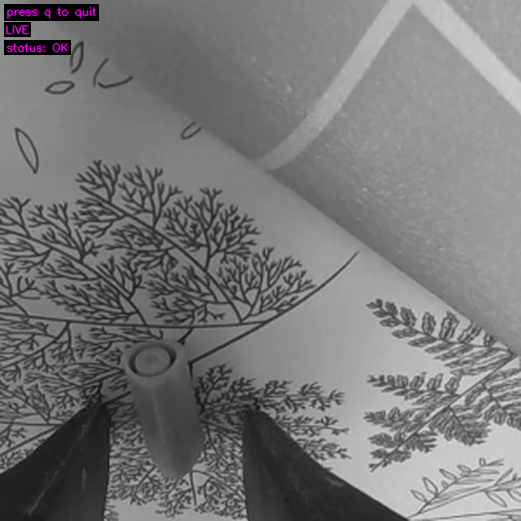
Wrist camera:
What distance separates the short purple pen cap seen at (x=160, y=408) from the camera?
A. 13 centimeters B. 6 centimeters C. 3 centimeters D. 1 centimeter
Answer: A
